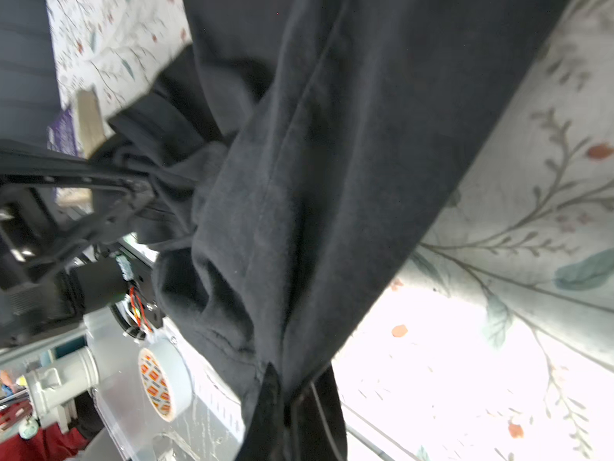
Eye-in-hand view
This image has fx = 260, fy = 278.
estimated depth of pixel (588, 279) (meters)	0.11
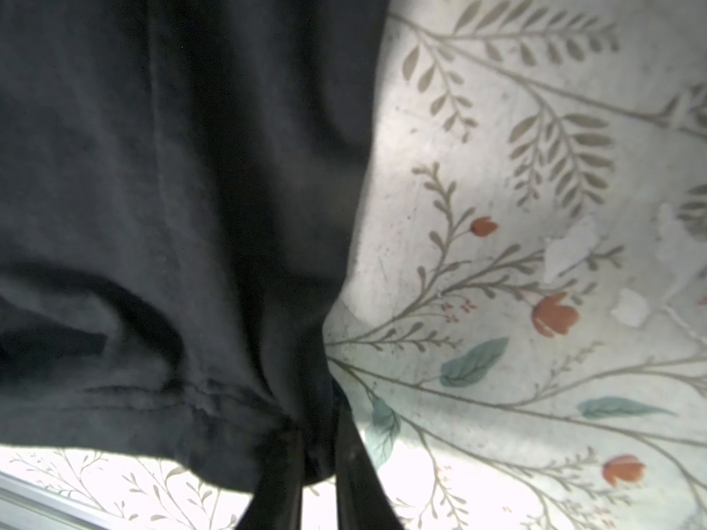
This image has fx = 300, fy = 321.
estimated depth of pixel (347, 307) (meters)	0.10
